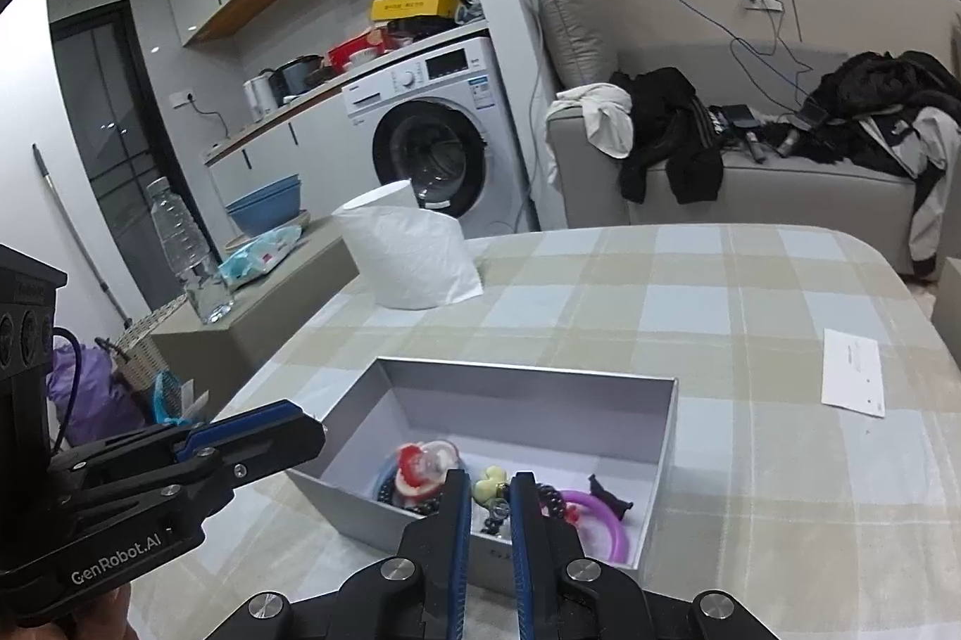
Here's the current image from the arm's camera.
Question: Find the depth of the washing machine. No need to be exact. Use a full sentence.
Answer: From the lens, the washing machine is about 1272 mm away.

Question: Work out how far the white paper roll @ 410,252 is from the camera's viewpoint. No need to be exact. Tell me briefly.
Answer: The white paper roll @ 410,252 sits 437 mm from the camera.

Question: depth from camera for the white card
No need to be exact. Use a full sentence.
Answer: In camera coordinates, the white card has a depth of 233 mm.

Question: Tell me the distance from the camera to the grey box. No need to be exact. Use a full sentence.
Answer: Measured from the camera, the grey box is 235 mm away.

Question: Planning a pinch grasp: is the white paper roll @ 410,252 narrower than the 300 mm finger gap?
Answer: Yep.

